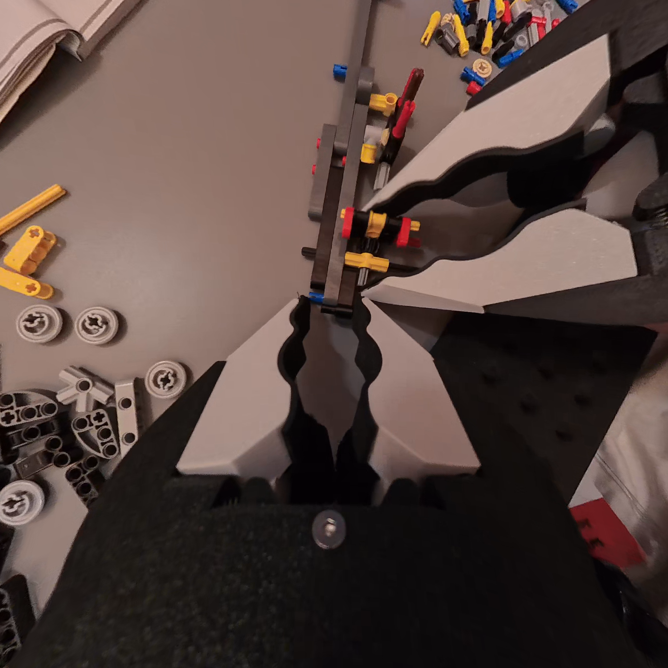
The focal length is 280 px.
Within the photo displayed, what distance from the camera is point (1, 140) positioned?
0.141 metres

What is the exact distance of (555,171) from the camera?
0.108 metres

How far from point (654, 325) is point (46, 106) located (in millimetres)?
343

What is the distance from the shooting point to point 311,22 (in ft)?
0.556

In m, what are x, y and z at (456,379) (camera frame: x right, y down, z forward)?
(0.039, 0.014, 0.088)

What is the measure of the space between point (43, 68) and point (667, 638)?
38.5 cm

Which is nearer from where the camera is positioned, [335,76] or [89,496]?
[89,496]

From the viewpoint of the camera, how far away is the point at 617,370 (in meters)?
0.150

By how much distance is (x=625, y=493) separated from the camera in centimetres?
16.8

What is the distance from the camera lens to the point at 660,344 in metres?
0.180

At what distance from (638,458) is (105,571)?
0.836 ft

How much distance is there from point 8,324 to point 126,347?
5.3 centimetres

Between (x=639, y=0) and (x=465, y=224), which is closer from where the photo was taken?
(x=639, y=0)

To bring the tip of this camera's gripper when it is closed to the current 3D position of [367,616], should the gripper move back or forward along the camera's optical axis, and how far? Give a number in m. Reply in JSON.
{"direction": "back", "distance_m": 0.112}

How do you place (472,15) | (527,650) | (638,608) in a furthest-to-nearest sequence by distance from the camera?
(472,15) → (638,608) → (527,650)

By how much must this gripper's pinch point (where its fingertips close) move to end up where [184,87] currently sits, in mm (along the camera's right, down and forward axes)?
(-83, -122, 3)

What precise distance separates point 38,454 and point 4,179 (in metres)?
0.135

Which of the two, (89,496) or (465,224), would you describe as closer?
(89,496)

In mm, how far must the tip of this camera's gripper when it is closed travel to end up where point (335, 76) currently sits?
140

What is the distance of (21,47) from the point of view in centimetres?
13.2

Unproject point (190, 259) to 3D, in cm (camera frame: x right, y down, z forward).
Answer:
(-7.6, -4.0, 14.8)

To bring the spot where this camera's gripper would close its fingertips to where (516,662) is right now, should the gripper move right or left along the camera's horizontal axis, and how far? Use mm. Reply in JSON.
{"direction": "right", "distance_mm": 24}

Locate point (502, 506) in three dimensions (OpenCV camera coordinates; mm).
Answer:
(34, 35, 57)

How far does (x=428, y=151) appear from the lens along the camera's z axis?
0.383 ft

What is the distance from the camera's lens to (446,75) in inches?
7.02

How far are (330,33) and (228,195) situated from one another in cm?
12.2

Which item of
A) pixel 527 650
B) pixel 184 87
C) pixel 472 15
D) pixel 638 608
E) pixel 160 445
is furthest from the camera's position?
pixel 472 15
